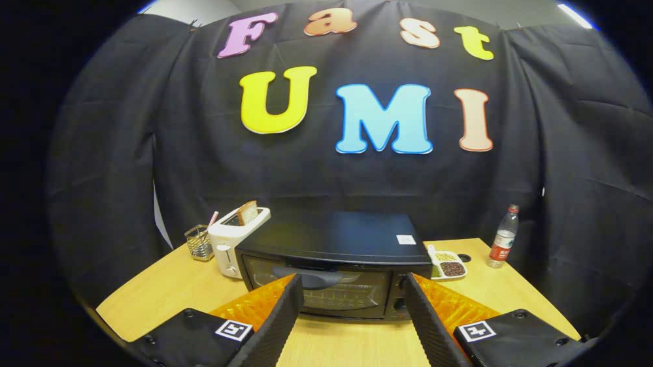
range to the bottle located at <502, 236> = 37.6 cm
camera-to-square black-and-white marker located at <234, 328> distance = 6.4 cm
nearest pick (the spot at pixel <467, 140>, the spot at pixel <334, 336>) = the spot at pixel <334, 336>
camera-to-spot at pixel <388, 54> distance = 69.5 cm
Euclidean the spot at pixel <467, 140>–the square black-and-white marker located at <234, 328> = 87.6 cm
